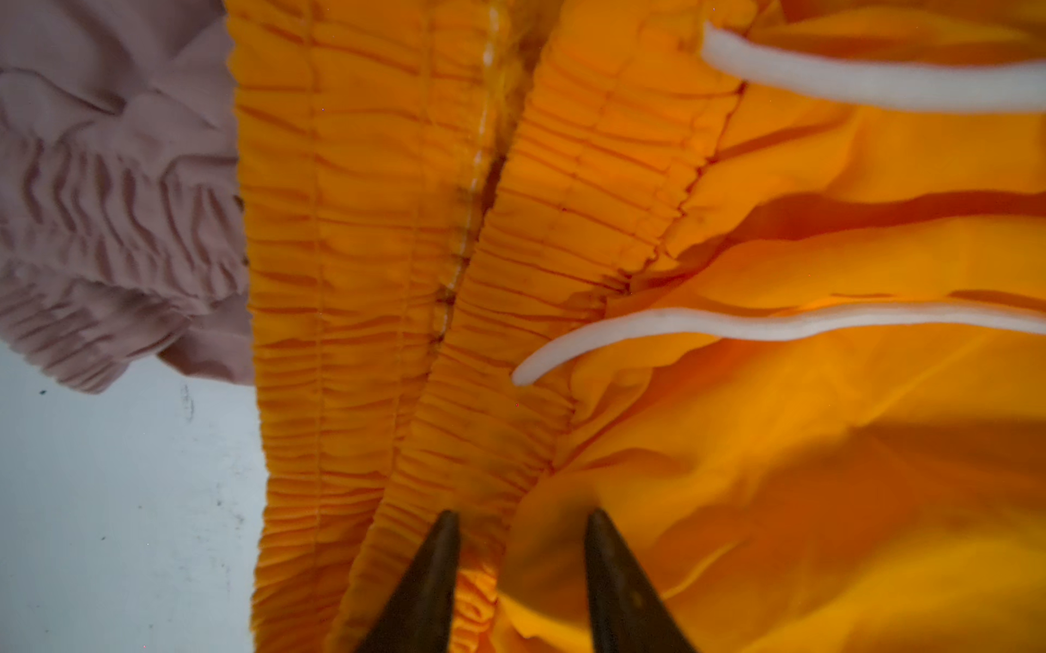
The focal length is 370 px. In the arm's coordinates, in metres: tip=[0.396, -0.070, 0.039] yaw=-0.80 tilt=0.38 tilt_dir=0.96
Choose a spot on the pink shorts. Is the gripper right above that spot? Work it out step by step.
Pink shorts: pixel (113, 197)
Where the gripper would land: (517, 530)
Offset right in the image ≈ -0.091 m
Offset up in the image ≈ 0.077 m
Image right, in the arm's axes = (cos(yaw), sin(yaw)) = (cos(-0.80), sin(-0.80)) = (0.697, -0.717)
Image up, in the arm's axes = (-sin(yaw), cos(yaw)) = (0.717, 0.697)
Move = offset right × image right + offset up × image up = -0.091 × (0.697, -0.717) + 0.077 × (0.717, 0.697) = (-0.008, 0.119) m
Target = tip + move = (0.396, -0.070) + (-0.008, 0.119) = (0.388, 0.049) m
Distance to move = √((-0.008)² + 0.119²) = 0.119 m
Lined up (within 0.02 m)? 0.119 ≥ 0.02, so no
